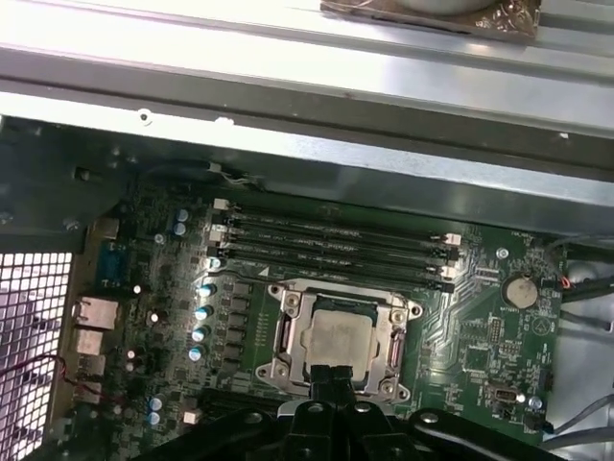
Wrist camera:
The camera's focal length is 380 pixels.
width across the coin battery seen at (x=521, y=290): 2 centimeters.
the coin battery seen at (x=521, y=290) distance to camera: 25 centimeters.
the coin battery seen at (x=521, y=290) → the cpu cover seen at (x=287, y=330) length: 15 centimeters.
depth at the cpu cover seen at (x=287, y=330): 25 centimeters.
